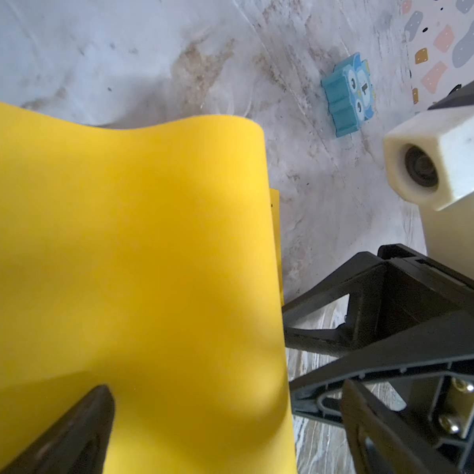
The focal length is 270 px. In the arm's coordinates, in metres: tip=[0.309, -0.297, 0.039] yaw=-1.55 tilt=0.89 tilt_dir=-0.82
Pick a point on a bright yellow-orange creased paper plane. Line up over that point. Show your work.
Bright yellow-orange creased paper plane: pixel (110, 273)
Where the gripper would land: (173, 378)
Error right in the image ≈ -0.031 m
Error up in the image ≈ 0.044 m
Image right, in the arm's axes = (cos(yaw), sin(yaw)) = (cos(-1.55), sin(-1.55)) = (0.021, -1.000)
Image up, in the arm's axes = (-sin(yaw), cos(yaw)) = (1.000, 0.021)
Move = error right × image right + error up × image up = -0.031 × (0.021, -1.000) + 0.044 × (1.000, 0.021) = (0.043, 0.032) m
New position = tip + move = (0.309, -0.297) + (0.043, 0.032) = (0.352, -0.265) m
Length of the move = √(0.043² + 0.032²) = 0.054 m
Lined up to begin with (within 0.02 m)? 0.054 ≥ 0.02, so no
